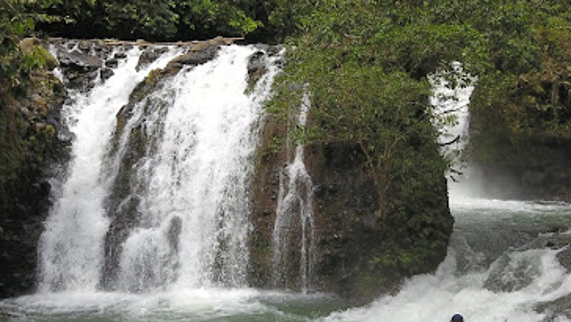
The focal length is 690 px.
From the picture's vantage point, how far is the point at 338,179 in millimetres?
13839

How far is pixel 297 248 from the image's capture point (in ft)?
44.6

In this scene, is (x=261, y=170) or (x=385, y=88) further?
(x=261, y=170)

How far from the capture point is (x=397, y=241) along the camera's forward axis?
13281 millimetres

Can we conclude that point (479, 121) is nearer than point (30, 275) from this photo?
No

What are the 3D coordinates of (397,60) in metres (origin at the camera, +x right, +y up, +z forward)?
(2.18, 1.95, 13.22)

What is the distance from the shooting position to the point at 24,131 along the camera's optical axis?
1379 cm

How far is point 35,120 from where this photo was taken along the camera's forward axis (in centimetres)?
1500

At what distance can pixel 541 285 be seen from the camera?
11.8 m

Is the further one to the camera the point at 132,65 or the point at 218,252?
the point at 132,65

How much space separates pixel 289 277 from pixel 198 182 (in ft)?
9.49

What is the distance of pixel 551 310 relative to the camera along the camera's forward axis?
10435 millimetres

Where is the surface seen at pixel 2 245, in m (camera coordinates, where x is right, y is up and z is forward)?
(-5.32, -1.59, 13.42)

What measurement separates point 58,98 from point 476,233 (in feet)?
33.0

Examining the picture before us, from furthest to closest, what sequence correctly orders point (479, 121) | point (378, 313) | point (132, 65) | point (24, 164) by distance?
point (479, 121)
point (132, 65)
point (24, 164)
point (378, 313)

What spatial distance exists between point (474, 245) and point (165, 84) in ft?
26.1

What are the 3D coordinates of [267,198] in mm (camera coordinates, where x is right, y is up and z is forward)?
(-357, -763, 14114)

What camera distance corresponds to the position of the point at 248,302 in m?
12.8

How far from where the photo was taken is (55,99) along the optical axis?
1585cm

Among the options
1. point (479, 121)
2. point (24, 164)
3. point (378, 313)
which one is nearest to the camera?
point (378, 313)

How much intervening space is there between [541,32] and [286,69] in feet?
28.9

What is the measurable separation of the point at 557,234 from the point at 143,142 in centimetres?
936

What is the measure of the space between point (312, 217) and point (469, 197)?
32.1ft
